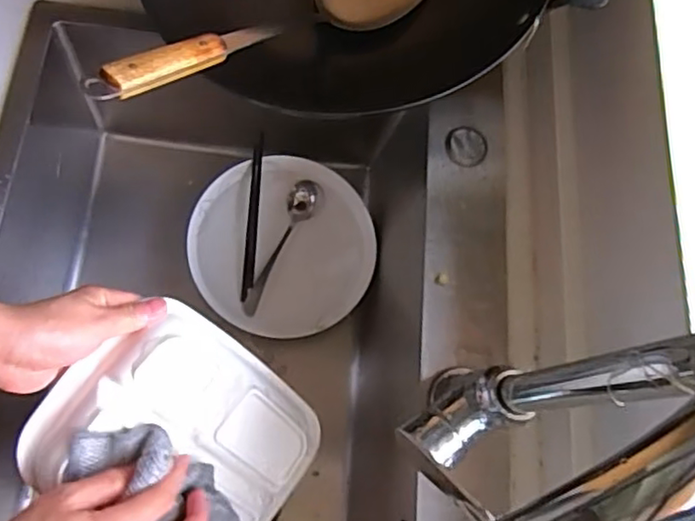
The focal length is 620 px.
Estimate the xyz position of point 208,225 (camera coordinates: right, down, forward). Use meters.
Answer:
(-0.155, -0.039, 0.676)

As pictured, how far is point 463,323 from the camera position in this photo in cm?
53.8

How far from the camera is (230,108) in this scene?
69.3 cm

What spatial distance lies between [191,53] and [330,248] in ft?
1.043

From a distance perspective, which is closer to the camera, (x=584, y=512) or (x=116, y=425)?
(x=584, y=512)

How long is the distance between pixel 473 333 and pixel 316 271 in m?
0.208

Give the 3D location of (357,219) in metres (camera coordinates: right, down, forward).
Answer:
(0.009, -0.047, 0.702)

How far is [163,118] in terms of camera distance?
0.701 meters

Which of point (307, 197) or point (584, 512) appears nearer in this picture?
point (584, 512)

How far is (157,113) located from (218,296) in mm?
227

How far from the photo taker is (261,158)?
0.694 m

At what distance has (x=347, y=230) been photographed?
0.701 meters

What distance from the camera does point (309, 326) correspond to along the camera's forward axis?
661 mm

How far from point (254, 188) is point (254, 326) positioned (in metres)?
0.154

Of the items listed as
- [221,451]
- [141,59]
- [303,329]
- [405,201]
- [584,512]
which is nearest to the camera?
[584,512]

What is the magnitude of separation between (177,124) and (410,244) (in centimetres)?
30.1

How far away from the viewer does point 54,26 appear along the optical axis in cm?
53.1

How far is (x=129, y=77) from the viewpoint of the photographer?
0.389m

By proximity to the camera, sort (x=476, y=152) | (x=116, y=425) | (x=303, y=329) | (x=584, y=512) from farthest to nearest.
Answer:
(x=303, y=329), (x=476, y=152), (x=116, y=425), (x=584, y=512)

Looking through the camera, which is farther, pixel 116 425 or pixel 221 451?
pixel 221 451

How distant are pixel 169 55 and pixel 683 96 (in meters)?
0.422

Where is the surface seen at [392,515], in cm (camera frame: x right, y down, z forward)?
(3.2, 20.2, 52.4)

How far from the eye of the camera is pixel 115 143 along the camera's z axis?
0.720m
